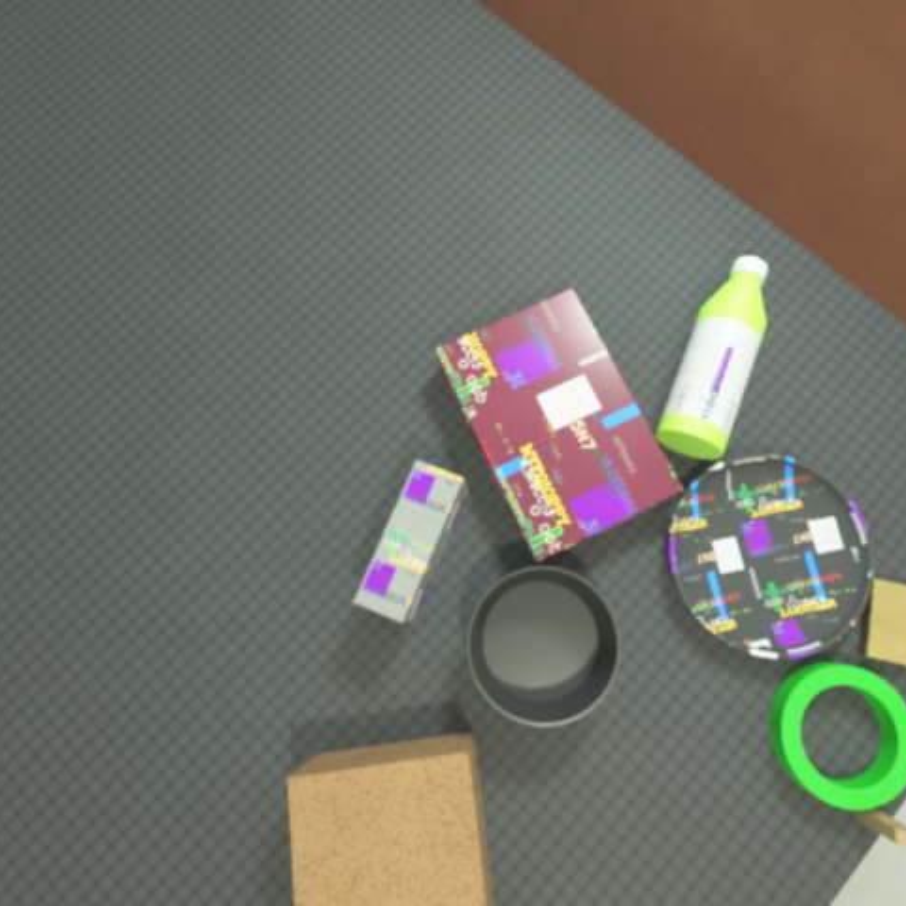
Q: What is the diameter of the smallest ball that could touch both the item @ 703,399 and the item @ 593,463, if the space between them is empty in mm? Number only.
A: 8
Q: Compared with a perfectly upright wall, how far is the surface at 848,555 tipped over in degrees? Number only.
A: 57
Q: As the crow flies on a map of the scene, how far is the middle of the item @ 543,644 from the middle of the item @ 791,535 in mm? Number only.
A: 204
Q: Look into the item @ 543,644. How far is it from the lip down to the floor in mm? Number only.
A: 51
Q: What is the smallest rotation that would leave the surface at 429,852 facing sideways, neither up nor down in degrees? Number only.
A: 90
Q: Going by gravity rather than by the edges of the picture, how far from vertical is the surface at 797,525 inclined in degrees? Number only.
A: 90
